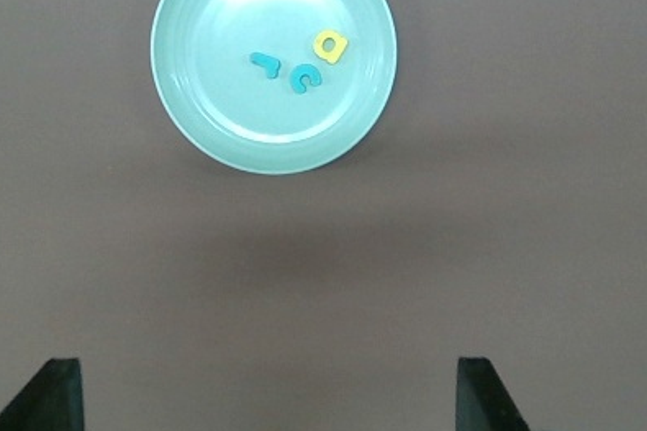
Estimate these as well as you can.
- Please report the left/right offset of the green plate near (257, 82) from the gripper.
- left by 0.035 m
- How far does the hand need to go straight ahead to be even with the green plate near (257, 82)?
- approximately 0.375 m
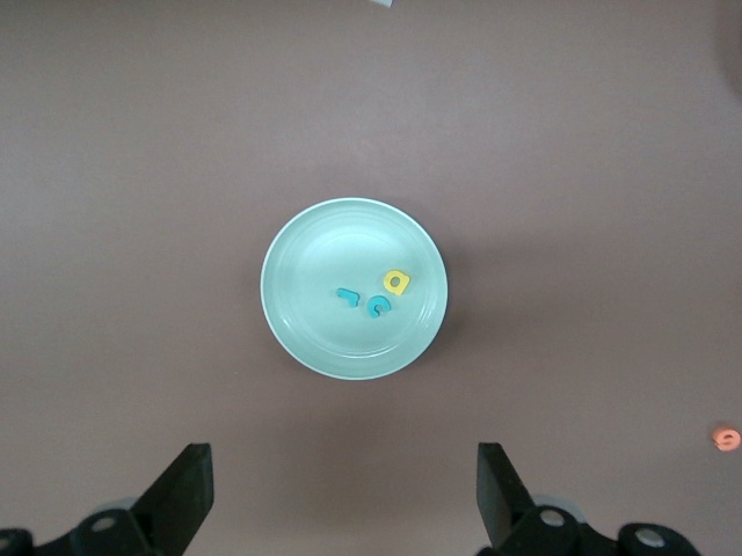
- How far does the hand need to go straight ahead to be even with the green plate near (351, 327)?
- approximately 0.337 m
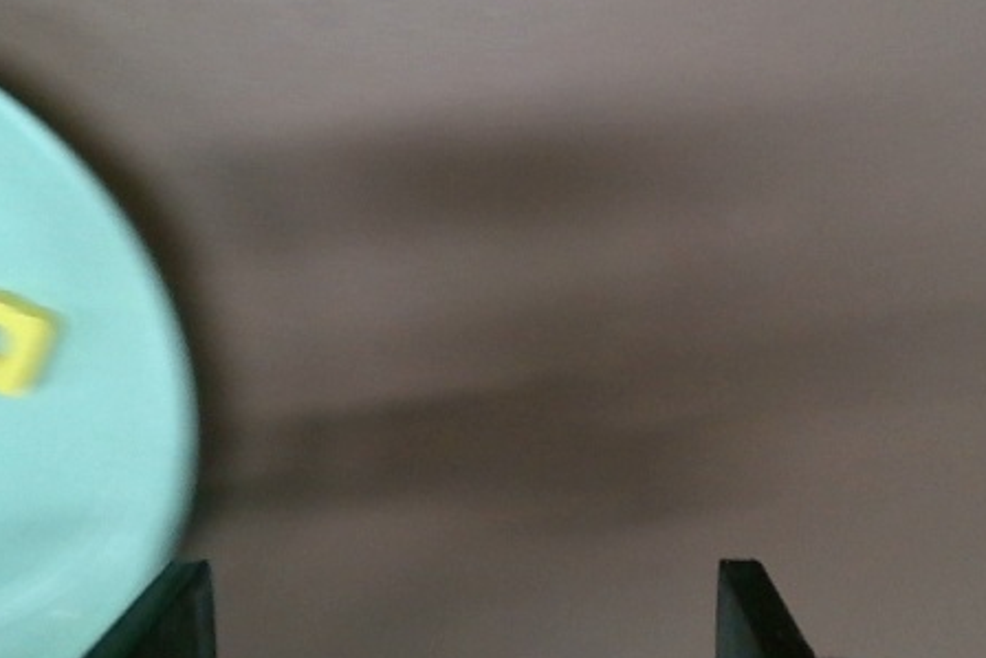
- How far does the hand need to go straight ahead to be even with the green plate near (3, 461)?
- approximately 0.065 m
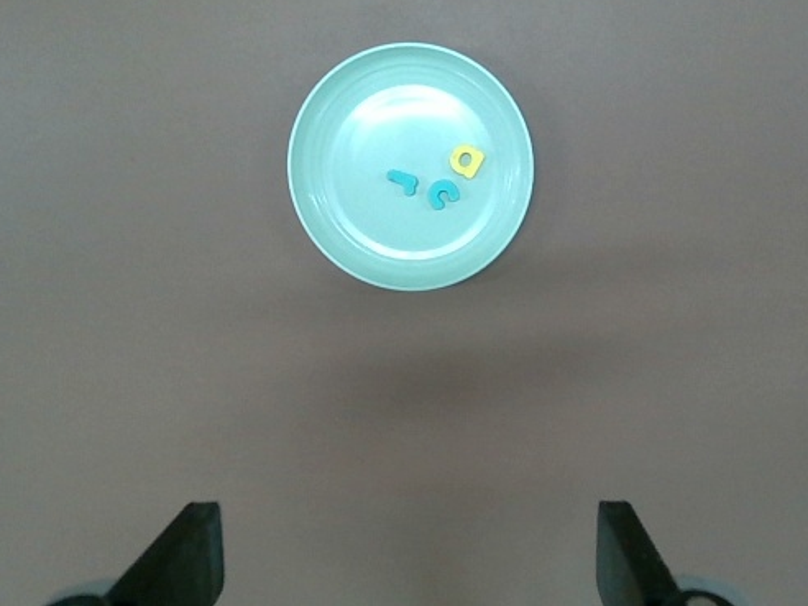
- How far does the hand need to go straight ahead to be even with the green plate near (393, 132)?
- approximately 0.373 m
